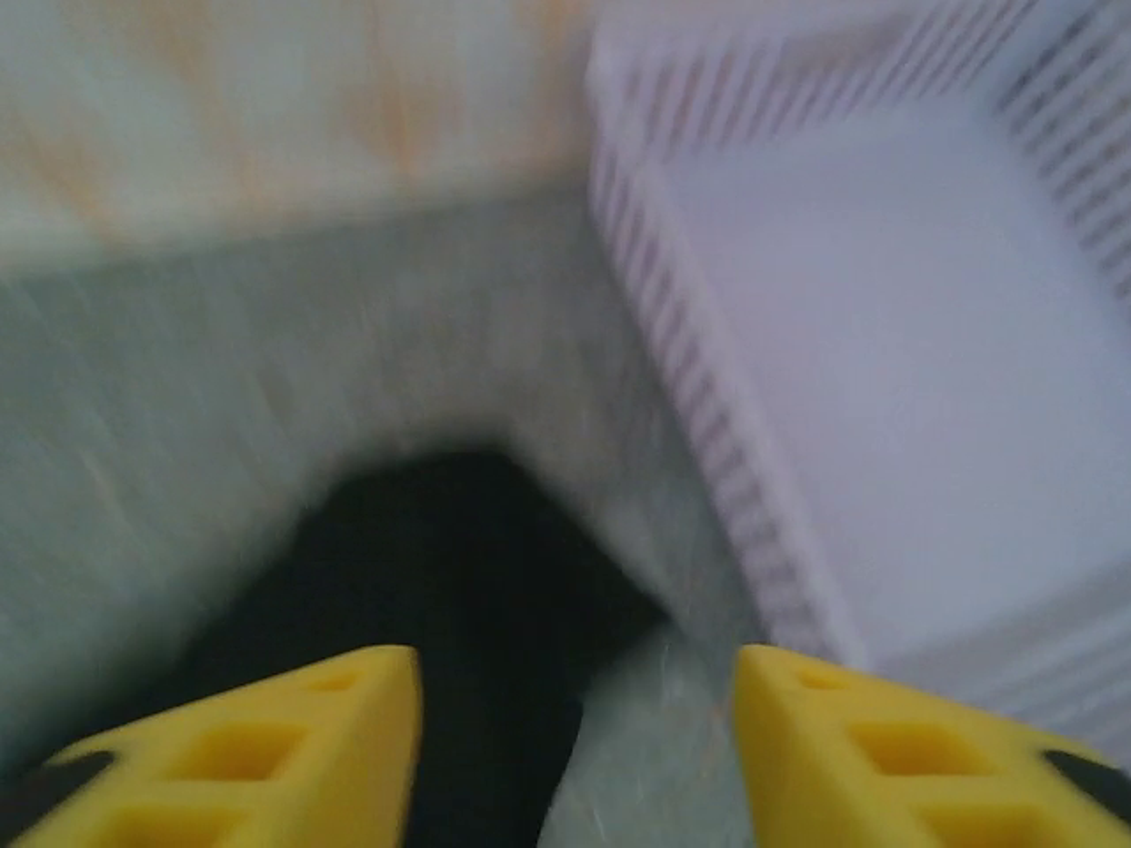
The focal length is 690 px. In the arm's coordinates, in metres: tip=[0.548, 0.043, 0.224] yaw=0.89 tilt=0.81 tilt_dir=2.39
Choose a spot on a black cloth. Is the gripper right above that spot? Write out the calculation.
Black cloth: pixel (442, 555)
Where the gripper would land: (539, 672)
Gap right in the image ≈ -0.041 m
Gap up in the image ≈ 0.046 m
Image right, in the arm's axes = (cos(yaw), sin(yaw)) = (cos(0.89), sin(0.89)) = (0.629, 0.777)
Image up, in the arm's axes = (-sin(yaw), cos(yaw)) = (-0.777, 0.629)
Move = gap right × image right + gap up × image up = -0.041 × (0.629, 0.777) + 0.046 × (-0.777, 0.629) = (-0.062, -0.003) m
New position = tip + move = (0.548, 0.043) + (-0.062, -0.003) = (0.486, 0.040) m
Length of the move = √((-0.062)² + (-0.003)²) = 0.062 m
Lined up (within 0.02 m)? 0.062 ≥ 0.02, so no
